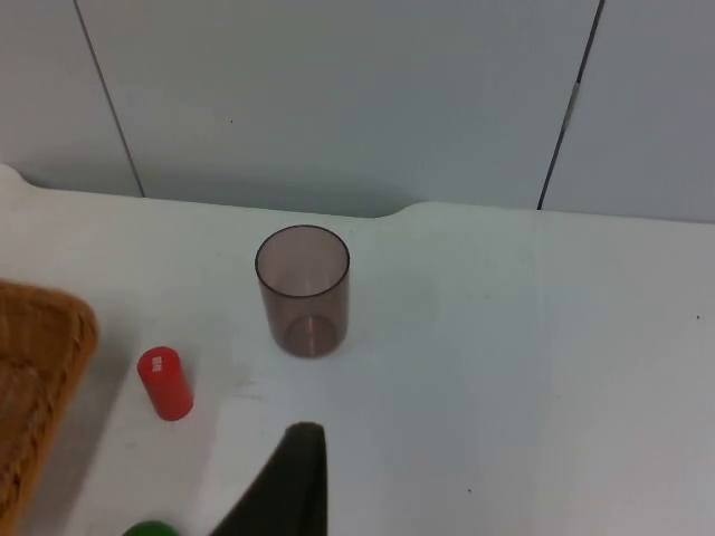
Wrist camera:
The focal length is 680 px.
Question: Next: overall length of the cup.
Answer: Judging from the image, the cup is about 10.6 cm long.

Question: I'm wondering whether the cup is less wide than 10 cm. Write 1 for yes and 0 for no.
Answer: 1

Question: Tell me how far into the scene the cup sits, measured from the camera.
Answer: The scene depth at the cup is 53.8 cm.

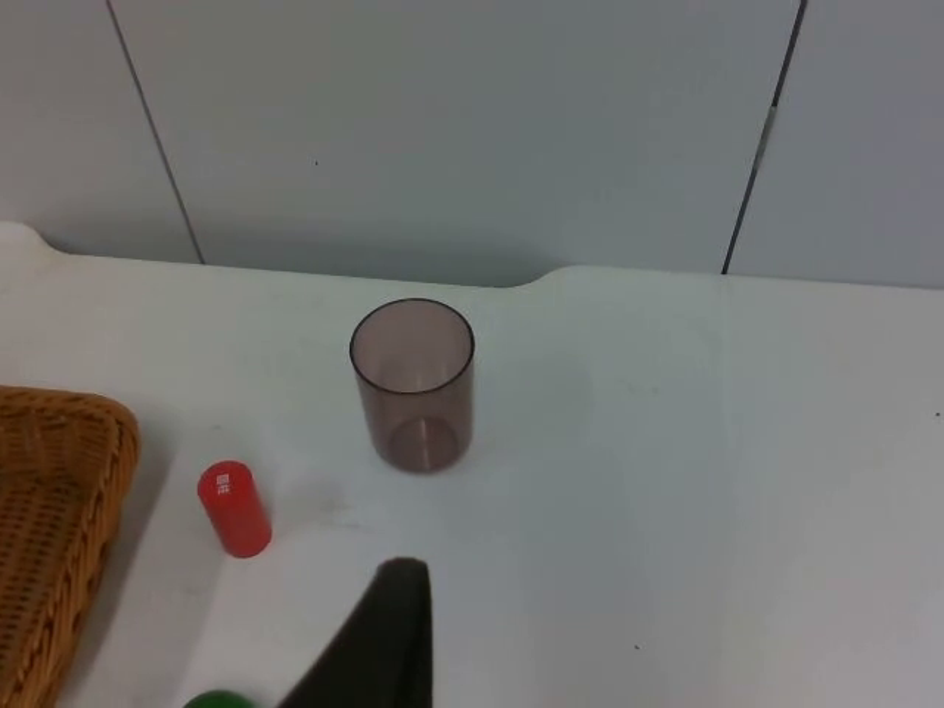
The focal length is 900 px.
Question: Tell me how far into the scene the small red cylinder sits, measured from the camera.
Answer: The scene depth at the small red cylinder is 48.4 cm.

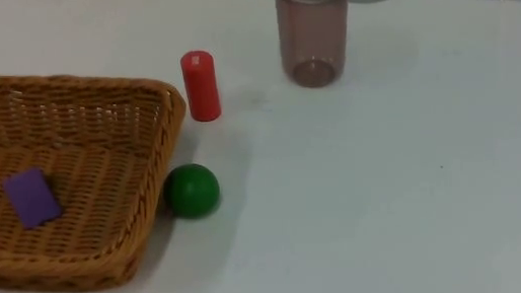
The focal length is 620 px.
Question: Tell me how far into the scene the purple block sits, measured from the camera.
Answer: The scene depth at the purple block is 49.5 cm.

